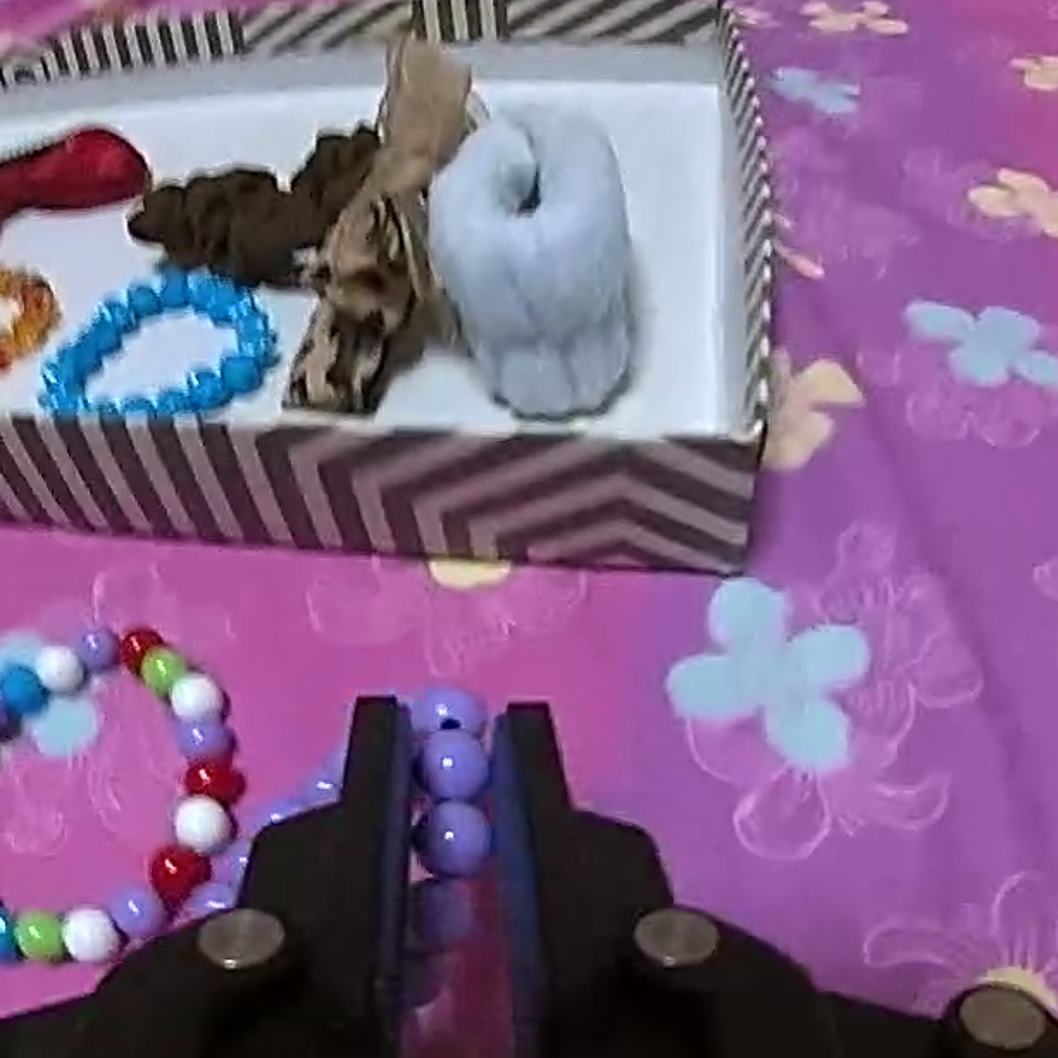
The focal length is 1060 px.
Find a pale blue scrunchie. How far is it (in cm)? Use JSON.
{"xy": [533, 242], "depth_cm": 20.7}
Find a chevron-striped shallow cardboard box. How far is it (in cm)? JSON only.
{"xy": [312, 483], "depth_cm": 20.2}
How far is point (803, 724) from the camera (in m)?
0.174
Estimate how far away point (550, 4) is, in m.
0.343
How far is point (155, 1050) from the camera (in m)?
0.063
